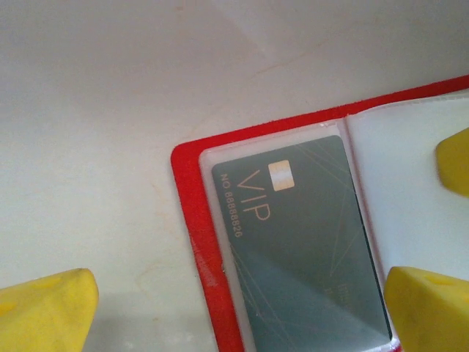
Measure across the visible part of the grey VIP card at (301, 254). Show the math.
Real size ~ 5.6 cm
Edge pixels: (237, 271), (366, 238)
Size in pixels = sqrt((366 - 237)**2 + (271 - 238)**2) = 133 px
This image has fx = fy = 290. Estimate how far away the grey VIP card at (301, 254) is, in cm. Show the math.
Depth = focal length * real size / size in pixels = 290 * 5.6 / 133 = 12.2 cm
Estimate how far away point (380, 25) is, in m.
0.131
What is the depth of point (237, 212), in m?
0.122
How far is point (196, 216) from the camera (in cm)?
12.1
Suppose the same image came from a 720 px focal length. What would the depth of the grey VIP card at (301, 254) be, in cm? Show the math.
Depth = focal length * real size / size in pixels = 720 * 5.6 / 133 = 30.3 cm
